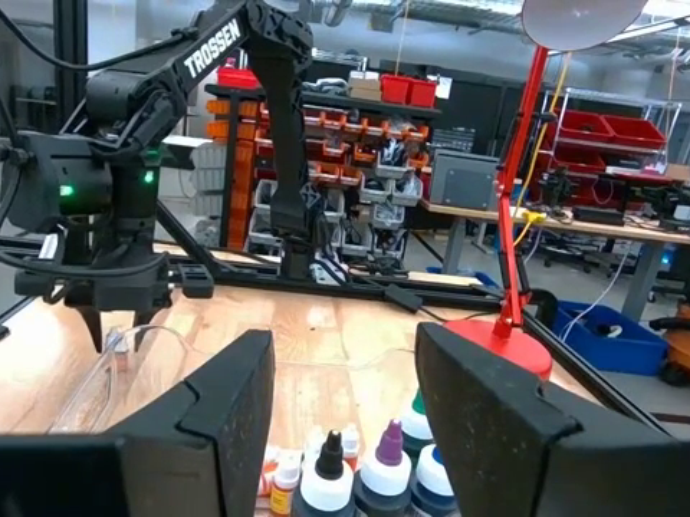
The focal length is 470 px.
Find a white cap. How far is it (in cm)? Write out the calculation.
Position in the image: (325, 494)
Endpoints: (301, 486), (351, 486)
Span in the image = 351 - 301 = 50 px
Real span ≈ 2.7 cm
Depth = focal length * real span / span in the image = 470 * 2.7 / 50 = 25.4 cm
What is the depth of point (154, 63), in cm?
41.9
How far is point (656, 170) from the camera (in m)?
3.44
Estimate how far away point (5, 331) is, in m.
0.52
